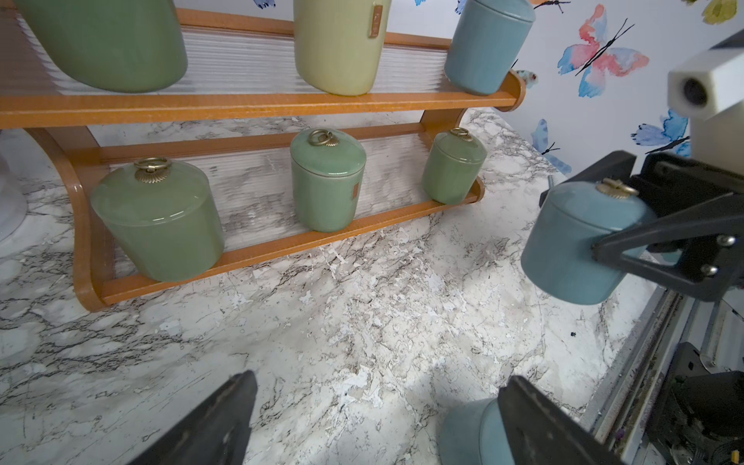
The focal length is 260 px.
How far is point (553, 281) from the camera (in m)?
0.203
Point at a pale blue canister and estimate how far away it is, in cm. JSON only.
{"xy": [474, 443], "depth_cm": 19.9}
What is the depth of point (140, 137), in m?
0.344
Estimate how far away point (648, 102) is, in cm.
50.6
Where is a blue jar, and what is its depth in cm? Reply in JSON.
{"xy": [494, 24], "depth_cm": 26.3}
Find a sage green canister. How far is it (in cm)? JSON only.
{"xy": [151, 200], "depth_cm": 19.2}
